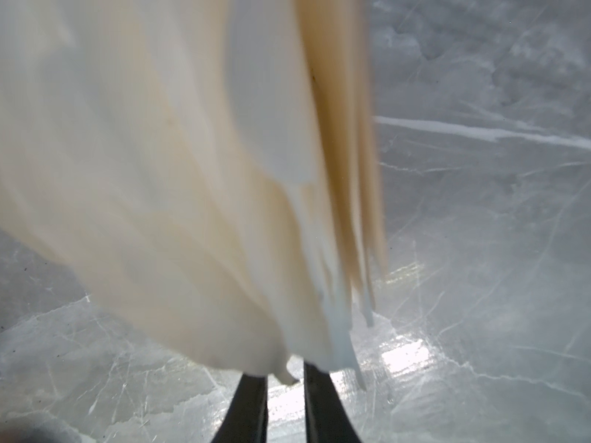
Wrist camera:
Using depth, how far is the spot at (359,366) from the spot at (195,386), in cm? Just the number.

9.8

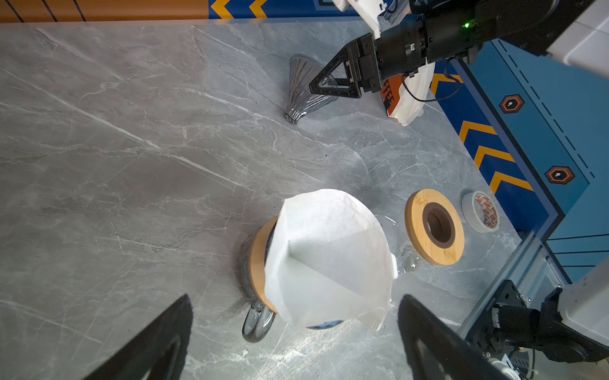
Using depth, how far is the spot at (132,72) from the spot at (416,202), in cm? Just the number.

46.3

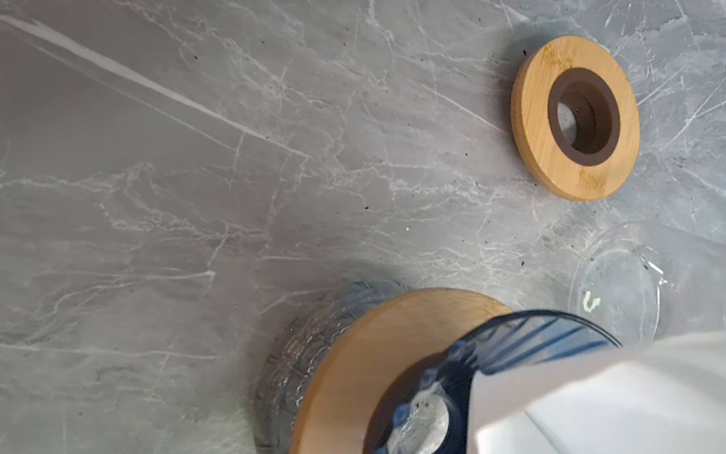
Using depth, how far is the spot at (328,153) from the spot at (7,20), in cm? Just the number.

13.8

